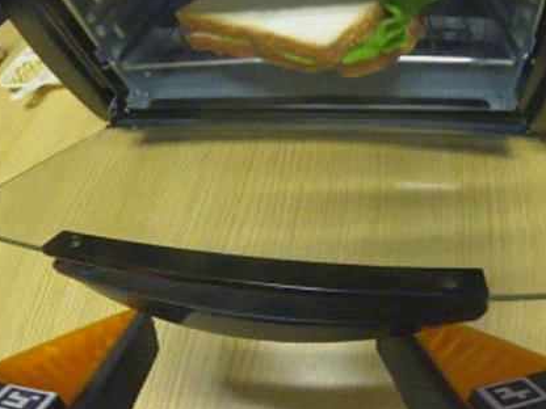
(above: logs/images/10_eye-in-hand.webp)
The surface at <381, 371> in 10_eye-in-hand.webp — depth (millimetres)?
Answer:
About 220 millimetres.
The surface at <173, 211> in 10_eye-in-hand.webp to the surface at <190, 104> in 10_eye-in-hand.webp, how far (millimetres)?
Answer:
About 92 millimetres.
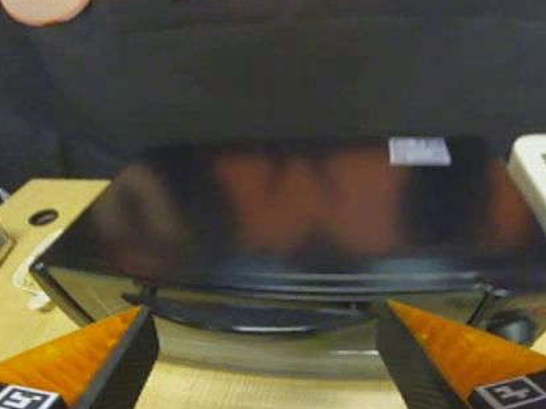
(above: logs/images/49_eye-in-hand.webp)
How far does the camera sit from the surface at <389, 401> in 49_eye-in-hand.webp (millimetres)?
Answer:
About 341 millimetres.
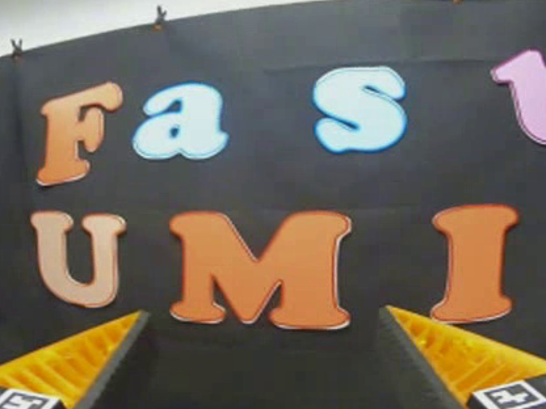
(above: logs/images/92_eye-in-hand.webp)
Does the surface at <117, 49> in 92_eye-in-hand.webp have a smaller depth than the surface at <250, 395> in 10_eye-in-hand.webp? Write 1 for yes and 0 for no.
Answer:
0
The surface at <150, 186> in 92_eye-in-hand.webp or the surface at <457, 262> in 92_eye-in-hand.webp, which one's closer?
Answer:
The surface at <457, 262> in 92_eye-in-hand.webp.
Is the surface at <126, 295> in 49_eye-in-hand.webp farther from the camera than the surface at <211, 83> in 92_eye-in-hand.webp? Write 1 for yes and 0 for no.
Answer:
0
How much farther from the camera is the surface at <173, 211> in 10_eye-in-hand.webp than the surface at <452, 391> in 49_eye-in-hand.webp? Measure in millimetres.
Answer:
214 millimetres.
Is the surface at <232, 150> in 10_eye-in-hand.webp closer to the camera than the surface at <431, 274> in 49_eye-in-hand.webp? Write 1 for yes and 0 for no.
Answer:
0
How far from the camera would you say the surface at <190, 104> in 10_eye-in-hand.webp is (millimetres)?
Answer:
About 305 millimetres.
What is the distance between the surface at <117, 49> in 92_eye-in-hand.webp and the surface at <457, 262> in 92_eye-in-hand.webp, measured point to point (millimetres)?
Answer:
About 1051 millimetres.
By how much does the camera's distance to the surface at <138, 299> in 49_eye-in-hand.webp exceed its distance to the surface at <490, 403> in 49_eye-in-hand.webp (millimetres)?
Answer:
About 203 millimetres.
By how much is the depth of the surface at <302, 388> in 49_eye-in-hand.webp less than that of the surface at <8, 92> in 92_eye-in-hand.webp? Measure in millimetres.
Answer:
732 millimetres.
